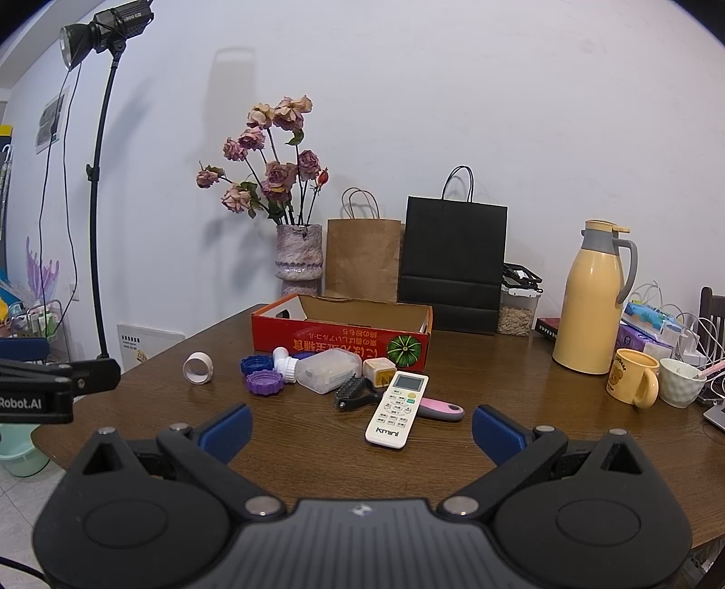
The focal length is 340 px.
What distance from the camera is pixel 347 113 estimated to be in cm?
83.9

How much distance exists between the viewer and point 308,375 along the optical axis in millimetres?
489

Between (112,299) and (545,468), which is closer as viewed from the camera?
(545,468)

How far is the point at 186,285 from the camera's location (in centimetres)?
108.9

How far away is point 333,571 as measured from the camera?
4.0cm

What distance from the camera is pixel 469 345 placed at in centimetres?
72.7

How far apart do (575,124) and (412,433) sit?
3.207ft

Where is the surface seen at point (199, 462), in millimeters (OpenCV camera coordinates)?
(-38, 31, 68)

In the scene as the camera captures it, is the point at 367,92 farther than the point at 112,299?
No

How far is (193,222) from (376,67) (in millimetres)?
786

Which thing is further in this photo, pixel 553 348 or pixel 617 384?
pixel 553 348

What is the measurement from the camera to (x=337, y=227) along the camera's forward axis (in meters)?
0.898

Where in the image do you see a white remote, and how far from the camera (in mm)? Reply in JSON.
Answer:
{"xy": [398, 410], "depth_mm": 399}

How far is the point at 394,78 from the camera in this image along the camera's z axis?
78.2 cm

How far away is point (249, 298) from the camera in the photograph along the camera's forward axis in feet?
3.455

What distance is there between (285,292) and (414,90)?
0.696 m

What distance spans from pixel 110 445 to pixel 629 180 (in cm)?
120.0

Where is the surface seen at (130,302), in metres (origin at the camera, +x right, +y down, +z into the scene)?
(-0.978, -0.108, 1.169)
